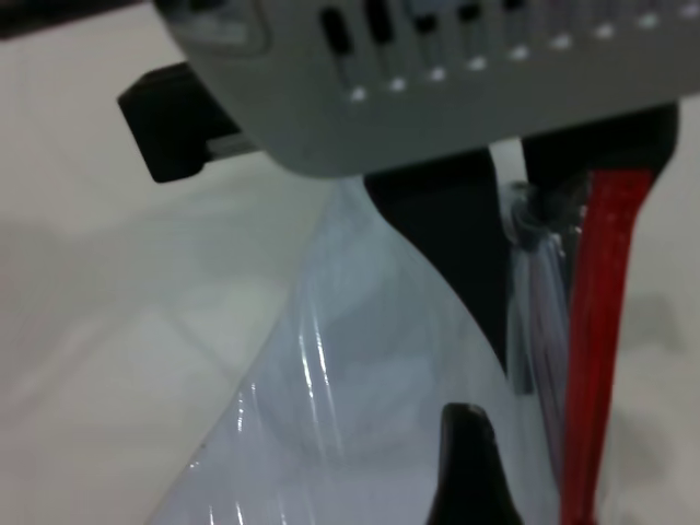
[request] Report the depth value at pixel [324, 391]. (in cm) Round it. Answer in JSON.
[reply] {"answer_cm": 31}
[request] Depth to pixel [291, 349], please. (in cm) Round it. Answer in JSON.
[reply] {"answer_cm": 32}
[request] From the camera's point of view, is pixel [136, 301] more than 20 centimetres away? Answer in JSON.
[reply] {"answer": true}
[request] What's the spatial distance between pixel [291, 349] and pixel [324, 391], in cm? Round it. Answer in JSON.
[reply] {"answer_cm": 3}
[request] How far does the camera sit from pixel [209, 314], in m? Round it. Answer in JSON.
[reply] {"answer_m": 0.34}
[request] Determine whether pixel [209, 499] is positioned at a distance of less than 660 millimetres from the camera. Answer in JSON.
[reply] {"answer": true}
